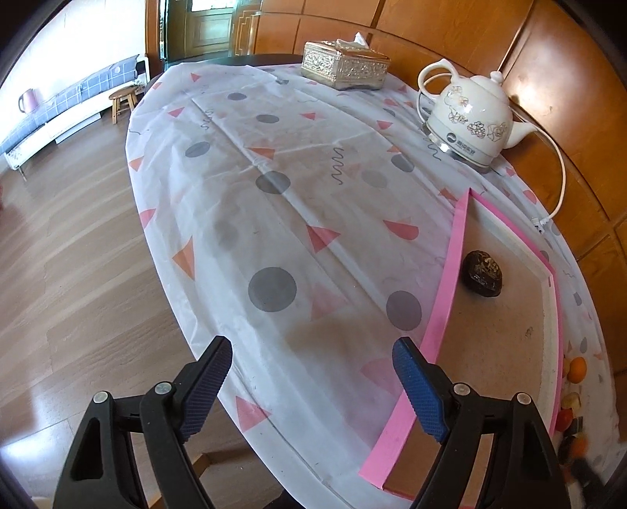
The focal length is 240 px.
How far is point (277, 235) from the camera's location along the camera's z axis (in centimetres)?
17.2

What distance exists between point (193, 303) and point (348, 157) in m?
0.214

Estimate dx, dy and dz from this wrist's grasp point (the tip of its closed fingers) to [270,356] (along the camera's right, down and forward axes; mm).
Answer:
(-24, 14, 5)

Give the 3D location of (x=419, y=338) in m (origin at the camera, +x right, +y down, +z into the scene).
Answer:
(0.075, 0.046, 0.154)

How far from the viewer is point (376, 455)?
0.337 feet

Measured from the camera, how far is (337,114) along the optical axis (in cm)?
29.8

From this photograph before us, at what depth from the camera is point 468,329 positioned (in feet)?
0.536

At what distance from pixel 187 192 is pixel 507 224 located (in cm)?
35.3

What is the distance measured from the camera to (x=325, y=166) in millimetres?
228

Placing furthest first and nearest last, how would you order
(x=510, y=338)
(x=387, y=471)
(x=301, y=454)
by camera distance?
(x=510, y=338), (x=301, y=454), (x=387, y=471)

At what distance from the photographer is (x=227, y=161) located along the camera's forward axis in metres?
0.203

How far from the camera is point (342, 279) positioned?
0.164 meters

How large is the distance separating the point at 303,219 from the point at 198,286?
0.095 meters

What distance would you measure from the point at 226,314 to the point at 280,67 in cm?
59.7

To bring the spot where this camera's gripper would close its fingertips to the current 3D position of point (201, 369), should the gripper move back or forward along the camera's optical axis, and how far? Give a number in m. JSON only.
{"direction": "back", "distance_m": 0.051}

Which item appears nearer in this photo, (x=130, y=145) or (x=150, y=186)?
(x=150, y=186)

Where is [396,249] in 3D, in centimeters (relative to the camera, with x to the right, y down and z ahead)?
(7.0, -2.0, 19.0)

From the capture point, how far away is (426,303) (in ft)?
0.554

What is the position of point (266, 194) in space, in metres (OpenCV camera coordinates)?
(-0.037, -0.065, 0.189)

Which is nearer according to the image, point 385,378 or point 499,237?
point 385,378

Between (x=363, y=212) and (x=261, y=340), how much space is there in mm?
136

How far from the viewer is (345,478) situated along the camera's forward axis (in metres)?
0.111

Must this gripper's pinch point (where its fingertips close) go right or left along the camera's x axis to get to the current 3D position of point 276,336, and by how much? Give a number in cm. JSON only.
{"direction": "left", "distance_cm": 2.1}

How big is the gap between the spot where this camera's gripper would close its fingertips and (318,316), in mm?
20

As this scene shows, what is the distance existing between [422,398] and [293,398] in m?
0.079

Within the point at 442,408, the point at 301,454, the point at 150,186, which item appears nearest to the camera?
the point at 442,408

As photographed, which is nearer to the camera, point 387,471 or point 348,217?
point 387,471
